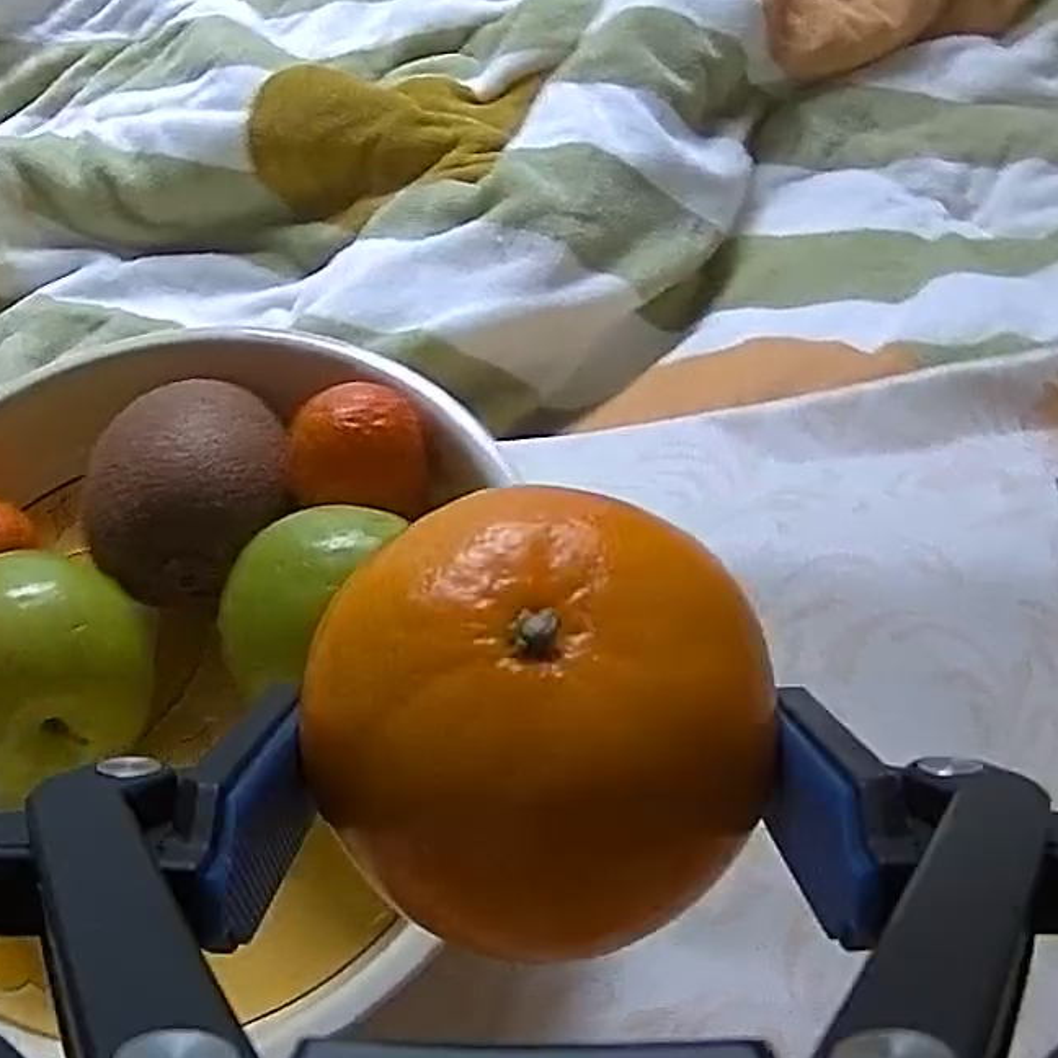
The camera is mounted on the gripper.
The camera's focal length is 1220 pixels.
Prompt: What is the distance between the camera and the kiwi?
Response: Around 26.3 cm.

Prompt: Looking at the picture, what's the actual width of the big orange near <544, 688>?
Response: Around 4.7 cm.

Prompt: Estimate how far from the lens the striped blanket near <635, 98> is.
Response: Around 62.4 cm.

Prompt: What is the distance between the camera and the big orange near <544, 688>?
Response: Around 11.1 cm.

